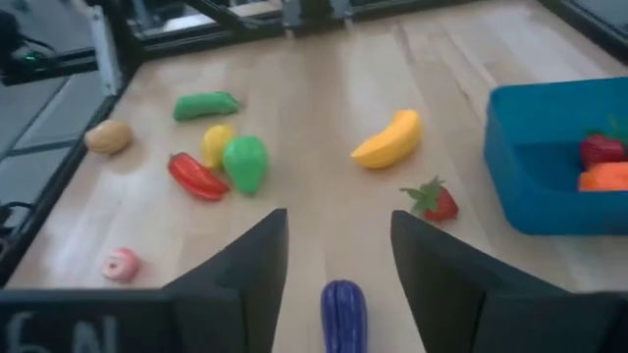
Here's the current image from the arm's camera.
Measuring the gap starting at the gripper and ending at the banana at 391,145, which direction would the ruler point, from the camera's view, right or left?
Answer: right
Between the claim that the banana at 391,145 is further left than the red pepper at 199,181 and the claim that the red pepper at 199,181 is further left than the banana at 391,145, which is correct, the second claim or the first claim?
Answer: the second claim
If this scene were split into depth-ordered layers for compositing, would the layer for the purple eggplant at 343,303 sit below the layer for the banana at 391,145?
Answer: no
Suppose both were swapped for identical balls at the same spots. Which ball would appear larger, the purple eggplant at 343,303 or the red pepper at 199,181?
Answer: the purple eggplant
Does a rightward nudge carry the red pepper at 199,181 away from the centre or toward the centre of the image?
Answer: toward the centre
